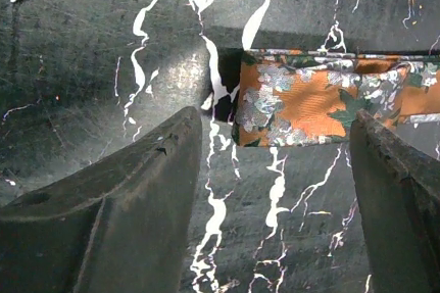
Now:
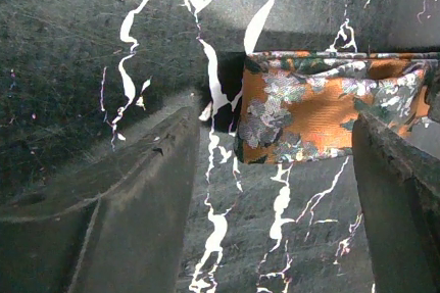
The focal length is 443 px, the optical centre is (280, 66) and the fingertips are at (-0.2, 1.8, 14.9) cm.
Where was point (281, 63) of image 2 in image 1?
[275, 59]
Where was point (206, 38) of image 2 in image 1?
[208, 34]
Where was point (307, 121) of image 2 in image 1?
[297, 109]
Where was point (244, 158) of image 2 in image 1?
[240, 141]
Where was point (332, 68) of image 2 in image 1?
[321, 64]
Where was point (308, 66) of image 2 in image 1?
[300, 63]
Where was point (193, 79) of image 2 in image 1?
[196, 71]
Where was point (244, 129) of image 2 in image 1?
[240, 115]
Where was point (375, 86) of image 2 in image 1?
[358, 79]
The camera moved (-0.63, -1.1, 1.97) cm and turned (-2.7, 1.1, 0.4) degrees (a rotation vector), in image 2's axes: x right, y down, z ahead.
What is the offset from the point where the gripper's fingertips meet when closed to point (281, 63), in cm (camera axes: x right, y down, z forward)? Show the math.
Same point in image 1: (275, 59)
Lens distortion: small
Without the rotation = (275, 59) rotated by (2.7, -1.1, -0.4) degrees = (266, 38)
Disparity in y = 38 - 63 = -25 px
Pixels from centre = 38 - 66 = -28 px
Depth = (focal length * move down - pixels from centre * move ahead) / disparity = (443 * (-1.1) - (-28) * 1.97) / (-25) = (-487.3 - (-55.16)) / (-25) = -432.14 / (-25) = 17.3 cm
Right of the camera = (x - centre x) * depth / focal length = (281 - 280) * 17.3 / 443 = 0.0 cm
Down from the camera = (y - centre y) * depth / focal length = (63 - 66) * 17.3 / 443 = -0.1 cm
Offset = (right, down, depth) - fingertips = (0.0, -0.1, 17.3) - (-0.2, 1.8, 14.9) = (0.2, -1.9, 2.4) cm
Between the fingers? no
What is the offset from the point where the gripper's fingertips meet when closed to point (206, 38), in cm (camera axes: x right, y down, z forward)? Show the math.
Same point in image 1: (208, 34)
Lens distortion: small
Without the rotation = (208, 34) rotated by (2.7, -1.1, -0.4) degrees = (199, 13)
Disparity in y = 13 - 38 = -25 px
Pixels from centre = 13 - 66 = -53 px
Depth = (focal length * move down - pixels from centre * move ahead) / disparity = (443 * (-1.1) - (-53) * 1.97) / (-25) = (-487.3 - (-104.41)) / (-25) = -382.89 / (-25) = 15.3 cm
Right of the camera = (x - centre x) * depth / focal length = (206 - 280) * 15.3 / 443 = -2.6 cm
Down from the camera = (y - centre y) * depth / focal length = (38 - 66) * 15.3 / 443 = -1.0 cm
Offset = (right, down, depth) - fingertips = (-2.6, -1.0, 15.3) - (-0.2, 1.8, 14.9) = (-2.4, -2.8, 0.4) cm
Between the fingers? no
